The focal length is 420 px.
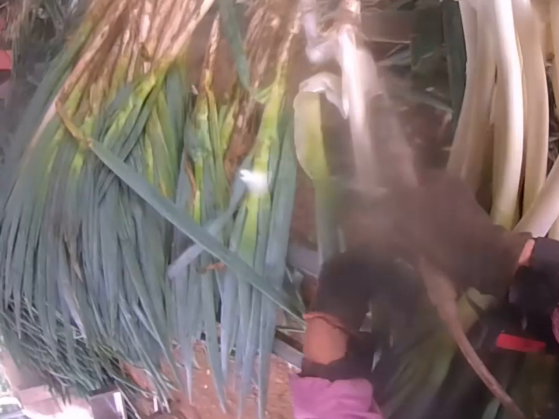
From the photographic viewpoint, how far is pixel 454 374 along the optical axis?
363mm

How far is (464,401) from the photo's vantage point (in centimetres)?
36.5

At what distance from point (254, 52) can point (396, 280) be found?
15.32 inches

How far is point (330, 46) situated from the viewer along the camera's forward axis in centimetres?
49.5

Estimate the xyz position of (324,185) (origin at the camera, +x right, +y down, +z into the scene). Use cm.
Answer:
(5.9, -3.2, 55.3)

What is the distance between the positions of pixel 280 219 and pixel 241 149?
143mm

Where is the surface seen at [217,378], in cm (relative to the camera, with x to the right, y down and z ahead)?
(-14.0, 33.6, 79.2)

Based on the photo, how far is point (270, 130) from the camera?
1.917ft

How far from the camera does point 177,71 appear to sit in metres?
0.736

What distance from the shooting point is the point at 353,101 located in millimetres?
470

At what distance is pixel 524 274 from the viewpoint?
260 mm

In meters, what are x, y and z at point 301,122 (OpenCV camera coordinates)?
(0.028, -0.115, 0.551)

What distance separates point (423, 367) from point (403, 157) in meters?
0.208

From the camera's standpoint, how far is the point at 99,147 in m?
0.708

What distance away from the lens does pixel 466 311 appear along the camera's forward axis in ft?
1.057

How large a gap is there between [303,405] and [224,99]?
464mm
